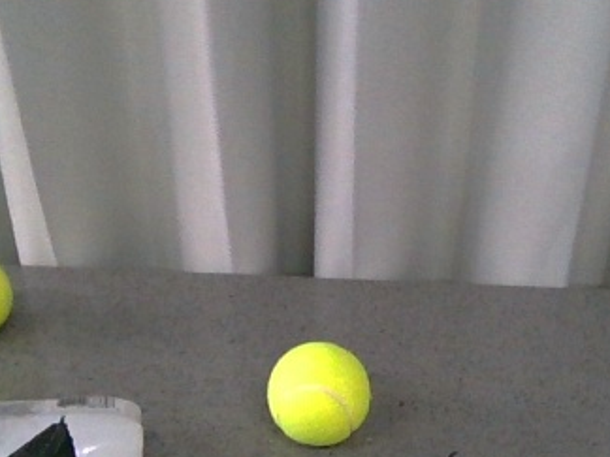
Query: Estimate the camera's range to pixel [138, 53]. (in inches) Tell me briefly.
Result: Along the camera's viewing axis, pixel [138, 53] is 24.7 in out.
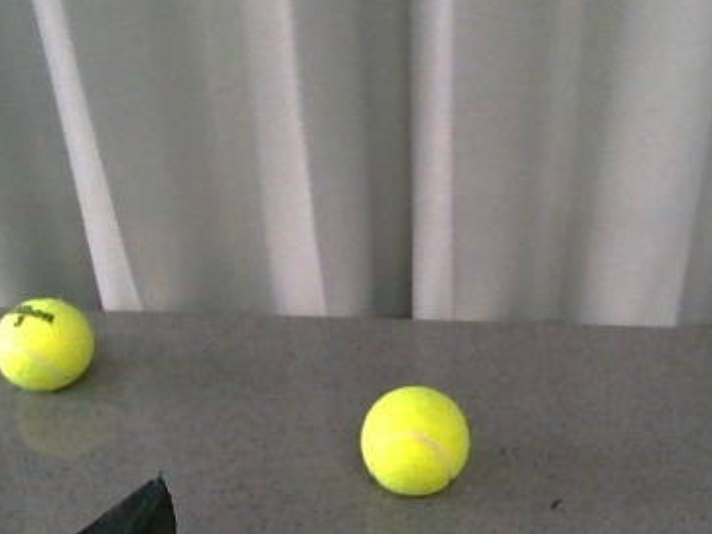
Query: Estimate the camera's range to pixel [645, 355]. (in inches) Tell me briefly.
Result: Along the camera's viewing axis, pixel [645, 355] is 25.1 in out.
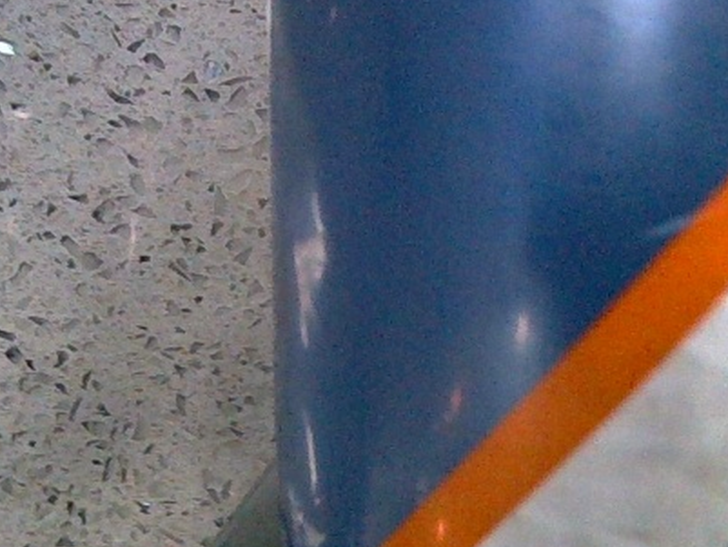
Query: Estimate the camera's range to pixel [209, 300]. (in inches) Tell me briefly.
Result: Along the camera's viewing axis, pixel [209, 300] is 4.7 in out.
